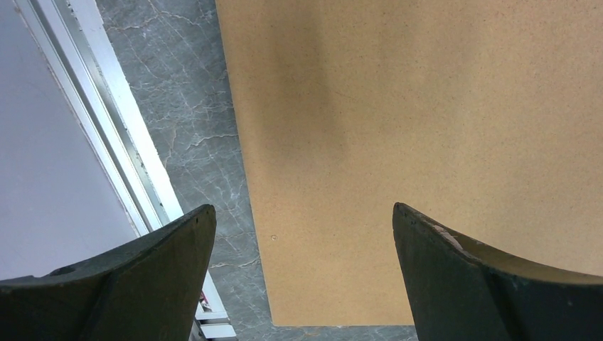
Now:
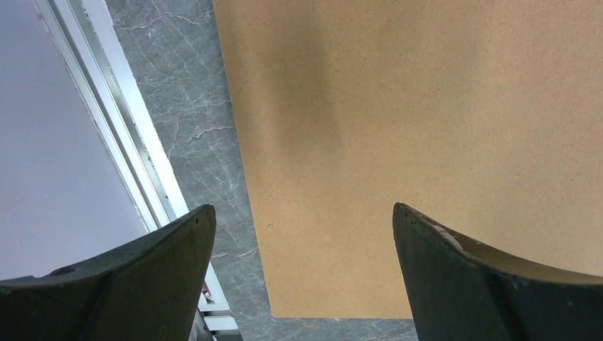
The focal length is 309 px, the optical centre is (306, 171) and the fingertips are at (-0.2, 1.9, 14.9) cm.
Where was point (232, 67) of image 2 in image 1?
[236, 71]
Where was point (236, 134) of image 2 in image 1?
[239, 142]
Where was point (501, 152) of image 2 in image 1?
[513, 162]
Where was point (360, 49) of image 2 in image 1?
[373, 55]
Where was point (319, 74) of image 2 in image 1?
[329, 81]
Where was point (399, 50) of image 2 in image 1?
[415, 57]
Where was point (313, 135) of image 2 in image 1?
[321, 144]
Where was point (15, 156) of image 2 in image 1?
out of view
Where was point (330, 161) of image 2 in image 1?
[338, 171]
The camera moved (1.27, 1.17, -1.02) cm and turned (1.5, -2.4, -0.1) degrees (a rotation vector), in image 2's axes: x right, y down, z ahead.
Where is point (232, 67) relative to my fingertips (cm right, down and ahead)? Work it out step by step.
Match in image 1: (236, 71)
Lens distortion: small
Without the rotation = (236, 71) rotated by (-1.5, 2.4, 0.1) degrees = (250, 81)
Shift in x = 250 - 232 = 18 px
Pixels from centre = 250 - 306 = -56 px
Depth = (focal length * move right - pixels from centre * move ahead) / shift = (309 * 1.27 - (-56) * (-1.02)) / 18 = (392.43 - 57.12) / 18 = 335.31 / 18 = 18.6 cm
Right of the camera = (x - centre x) * depth / focal length = (232 - 306) * 18.6 / 309 = -4.5 cm
Down from the camera = (y - centre y) * depth / focal length = (67 - 171) * 18.6 / 309 = -6.3 cm
From the fingertips = (right, down, depth) - fingertips = (-4.5, -6.3, 18.6) - (-0.2, 1.9, 14.9) = (-4.3, -8.2, 3.7) cm
If I closed now, would that point be between the fingertips? no
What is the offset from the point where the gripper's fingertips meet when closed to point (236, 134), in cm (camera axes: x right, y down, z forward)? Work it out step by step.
Match in image 1: (239, 142)
Lens distortion: small
Without the rotation = (239, 142) rotated by (-1.5, 2.4, 0.1) degrees = (253, 150)
Shift in x = 253 - 236 = 17 px
Pixels from centre = 253 - 306 = -53 px
Depth = (focal length * move right - pixels from centre * move ahead) / shift = (309 * 1.27 - (-53) * (-1.02)) / 17 = (392.43 - 54.06) / 17 = 338.37 / 17 = 19.9 cm
Right of the camera = (x - centre x) * depth / focal length = (236 - 306) * 19.9 / 309 = -4.5 cm
Down from the camera = (y - centre y) * depth / focal length = (134 - 171) * 19.9 / 309 = -2.4 cm
From the fingertips = (right, down, depth) - fingertips = (-4.5, -2.4, 19.9) - (-0.2, 1.9, 14.9) = (-4.3, -4.3, 5.0) cm
If I closed now, would that point be between the fingertips? no
